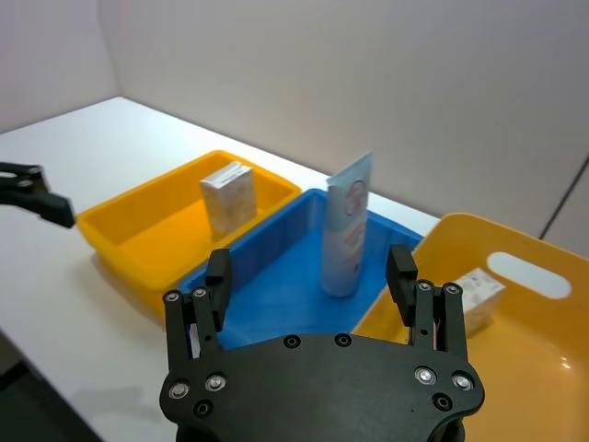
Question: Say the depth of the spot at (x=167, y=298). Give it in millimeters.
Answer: 152 mm.

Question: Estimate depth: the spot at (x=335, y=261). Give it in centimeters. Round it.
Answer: 40 cm.

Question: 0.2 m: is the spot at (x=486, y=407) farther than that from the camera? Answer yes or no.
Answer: Yes.

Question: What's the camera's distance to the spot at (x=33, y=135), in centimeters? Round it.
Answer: 76 cm.

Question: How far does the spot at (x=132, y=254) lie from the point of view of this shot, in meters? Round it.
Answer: 0.50 m.

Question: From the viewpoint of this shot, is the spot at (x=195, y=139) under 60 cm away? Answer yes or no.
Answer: No.

